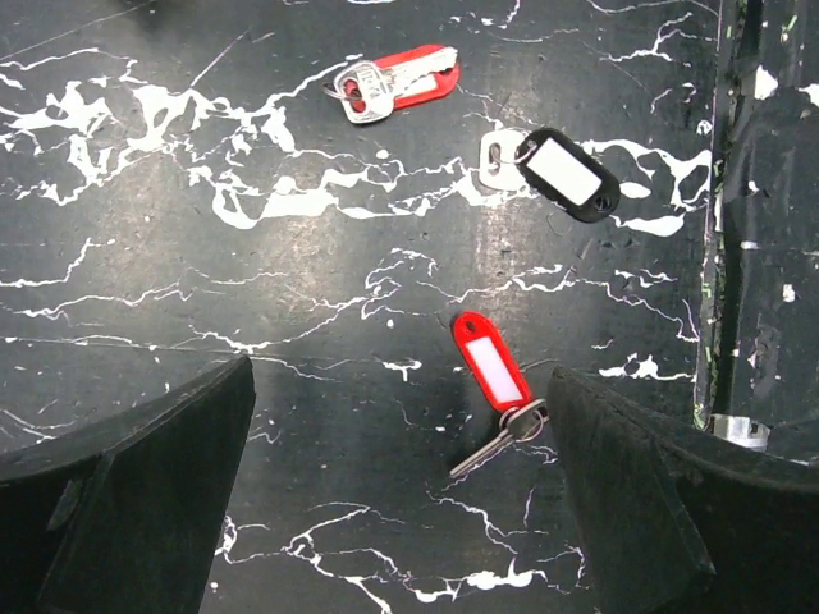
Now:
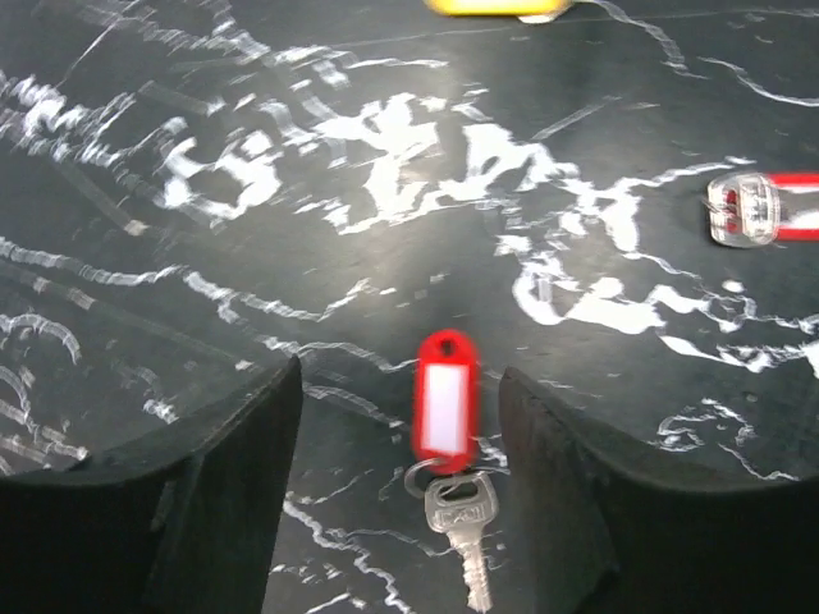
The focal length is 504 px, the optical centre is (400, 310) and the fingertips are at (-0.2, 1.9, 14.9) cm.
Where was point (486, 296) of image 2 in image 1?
[193, 220]
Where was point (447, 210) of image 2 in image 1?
[140, 162]
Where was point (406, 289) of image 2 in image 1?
[128, 234]
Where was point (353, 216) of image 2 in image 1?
[65, 189]
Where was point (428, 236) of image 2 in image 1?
[131, 186]
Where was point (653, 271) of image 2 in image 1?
[316, 161]
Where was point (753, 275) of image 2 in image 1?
[393, 141]
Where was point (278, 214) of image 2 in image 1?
[2, 205]
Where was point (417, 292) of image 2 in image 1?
[137, 233]
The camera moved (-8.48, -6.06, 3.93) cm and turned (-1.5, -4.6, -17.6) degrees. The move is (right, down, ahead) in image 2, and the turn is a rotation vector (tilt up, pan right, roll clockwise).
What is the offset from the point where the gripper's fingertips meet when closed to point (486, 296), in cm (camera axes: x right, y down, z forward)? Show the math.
Same point in image 1: (193, 220)
Lens distortion: small
Corrected for the turn = (193, 220) rotated by (1.5, 4.6, 17.6) degrees = (275, 158)
Parallax in x = 275 - 486 = -211 px
Pixels from centre = 275 - 400 = -125 px
Depth = (focal length * move right - pixels from centre * move ahead) / parallax = (504 * (-8.48) - (-125) * 3.93) / (-211) = (-4273.92 - (-491.25)) / (-211) = -3782.67 / (-211) = 17.9 cm
Right of the camera = (x - centre x) * depth / focal length = (486 - 400) * 17.9 / 504 = 3.1 cm
Down from the camera = (y - centre y) * depth / focal length = (296 - 310) * 17.9 / 504 = -0.5 cm
Offset = (right, down, depth) - fingertips = (3.1, -0.5, 17.9) - (-0.2, 1.9, 14.9) = (3.3, -2.4, 3.0) cm
Between the fingers? no
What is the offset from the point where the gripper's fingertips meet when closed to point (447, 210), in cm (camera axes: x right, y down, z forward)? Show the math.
Same point in image 1: (140, 162)
Lens distortion: small
Corrected for the turn = (140, 162) rotated by (1.5, 4.6, 17.6) degrees = (243, 89)
Parallax in x = 243 - 447 = -204 px
Pixels from centre = 243 - 400 = -157 px
Depth = (focal length * move right - pixels from centre * move ahead) / parallax = (504 * (-8.48) - (-157) * 3.93) / (-204) = (-4273.92 - (-617.01)) / (-204) = -3656.91 / (-204) = 17.9 cm
Right of the camera = (x - centre x) * depth / focal length = (447 - 400) * 17.9 / 504 = 1.7 cm
Down from the camera = (y - centre y) * depth / focal length = (210 - 310) * 17.9 / 504 = -3.6 cm
Offset = (right, down, depth) - fingertips = (1.7, -3.6, 17.9) - (-0.2, 1.9, 14.9) = (1.9, -5.5, 3.0) cm
Between the fingers? no
